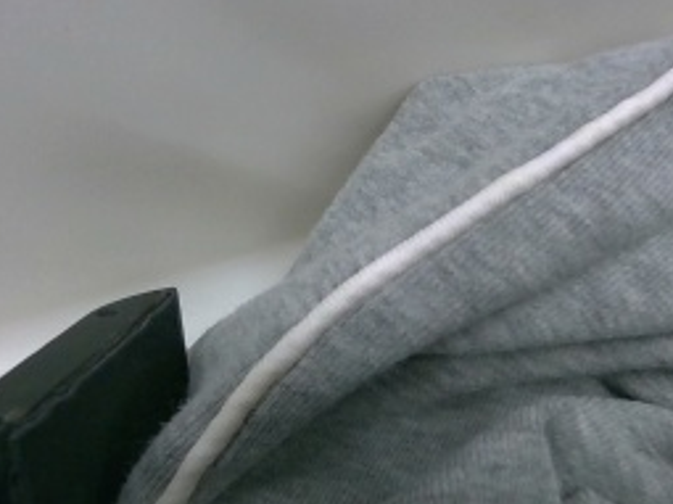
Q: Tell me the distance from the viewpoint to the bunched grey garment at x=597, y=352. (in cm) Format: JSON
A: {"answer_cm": 7.7}
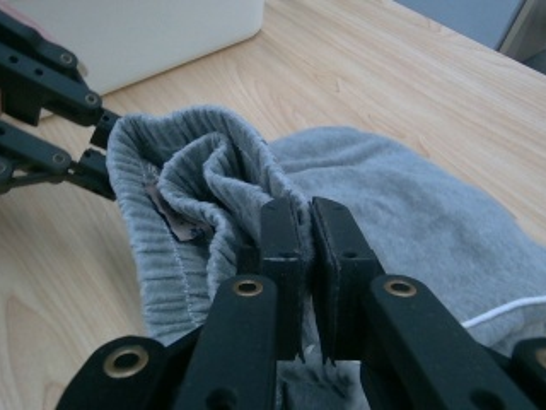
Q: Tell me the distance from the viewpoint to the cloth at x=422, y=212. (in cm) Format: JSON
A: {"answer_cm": 20.9}
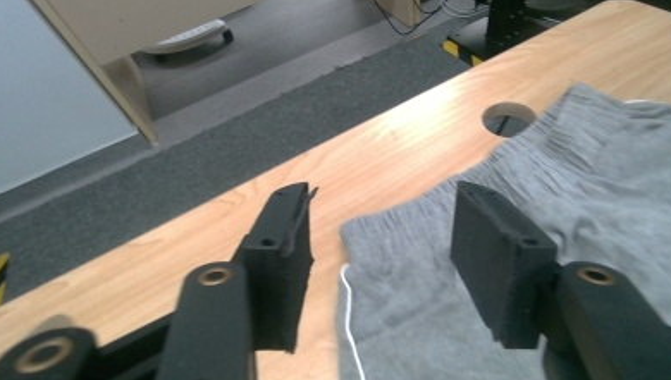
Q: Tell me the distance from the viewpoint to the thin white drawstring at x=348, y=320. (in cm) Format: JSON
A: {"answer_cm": 23.9}
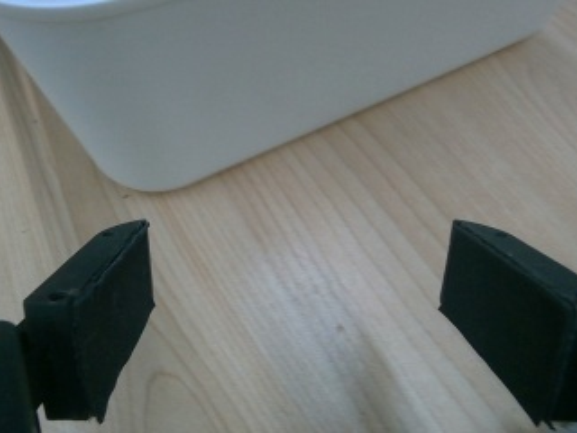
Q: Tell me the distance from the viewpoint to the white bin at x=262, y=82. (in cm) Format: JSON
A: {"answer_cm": 14.0}
